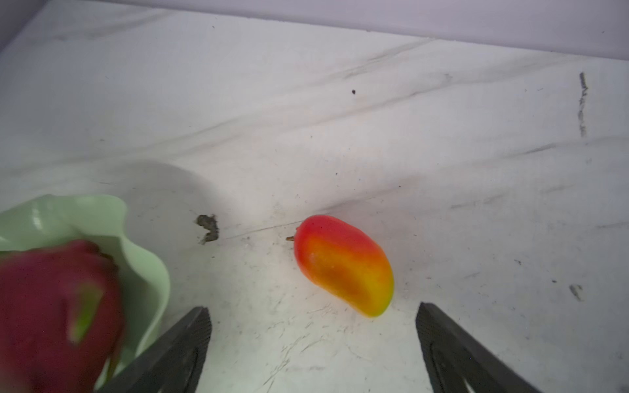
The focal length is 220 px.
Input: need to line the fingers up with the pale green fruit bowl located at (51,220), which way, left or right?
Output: left
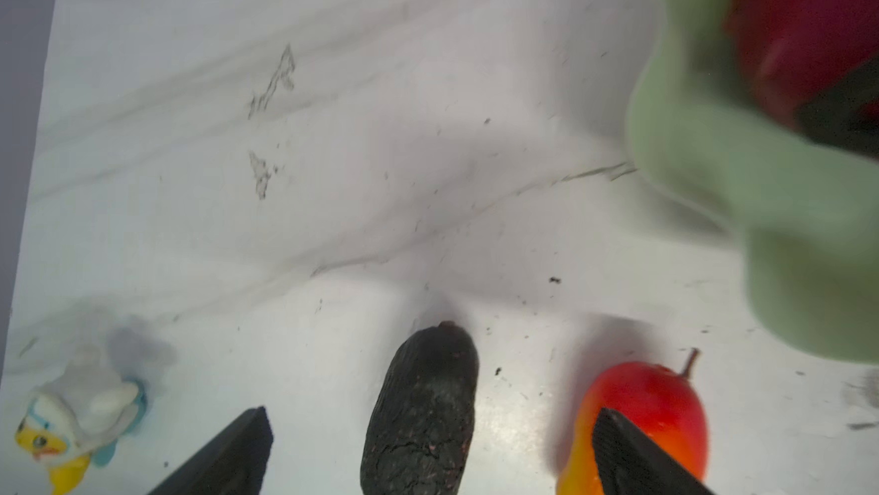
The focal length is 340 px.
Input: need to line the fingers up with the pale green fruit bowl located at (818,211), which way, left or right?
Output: right
